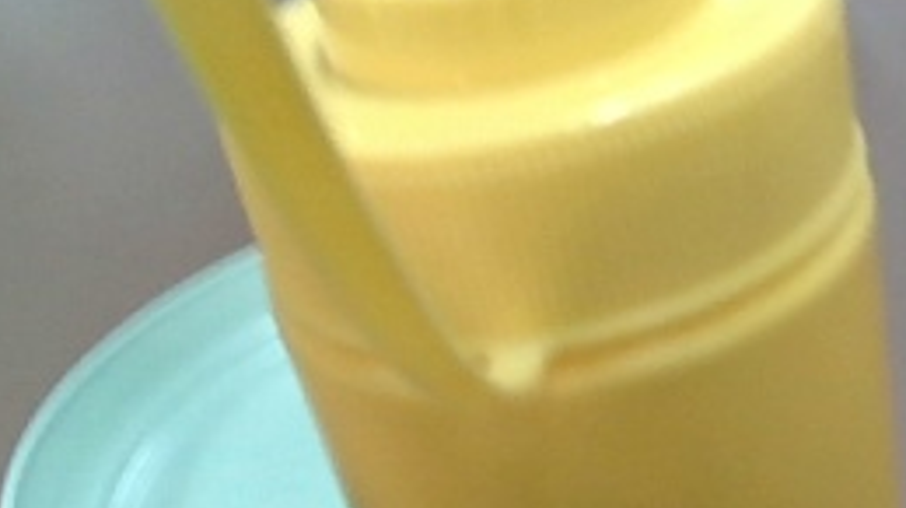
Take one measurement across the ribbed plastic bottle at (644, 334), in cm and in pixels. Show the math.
Actual span: about 5.5 cm
Edge pixels: (302, 368), (879, 311)
Apparent span = sqrt((879 - 302)^2 + (368 - 311)^2) = 580 px
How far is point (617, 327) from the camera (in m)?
0.113
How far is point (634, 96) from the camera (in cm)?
10.9
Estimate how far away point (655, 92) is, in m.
0.109
